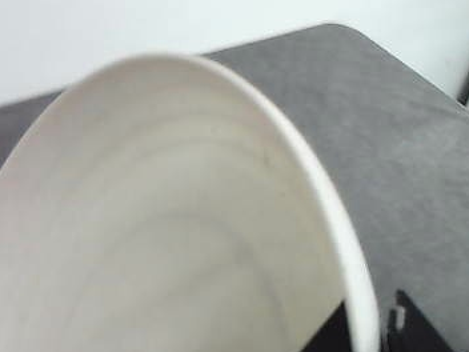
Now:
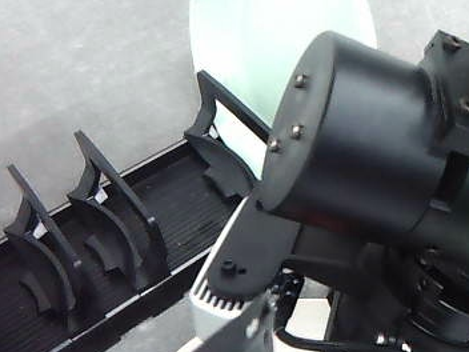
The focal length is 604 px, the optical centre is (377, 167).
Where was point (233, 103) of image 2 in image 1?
out of view
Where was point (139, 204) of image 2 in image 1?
out of view
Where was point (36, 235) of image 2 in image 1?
out of view
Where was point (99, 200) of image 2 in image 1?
out of view
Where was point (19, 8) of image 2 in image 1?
out of view
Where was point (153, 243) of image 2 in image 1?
out of view
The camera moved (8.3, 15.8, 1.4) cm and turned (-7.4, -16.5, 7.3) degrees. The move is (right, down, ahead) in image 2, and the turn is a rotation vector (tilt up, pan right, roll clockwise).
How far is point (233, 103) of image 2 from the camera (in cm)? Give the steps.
In image 1: out of view, so can't triangulate
Depth by eye ~ 43.2 cm
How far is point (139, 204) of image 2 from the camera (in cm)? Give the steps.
In image 1: out of view, so can't triangulate
Depth by eye ~ 38.0 cm
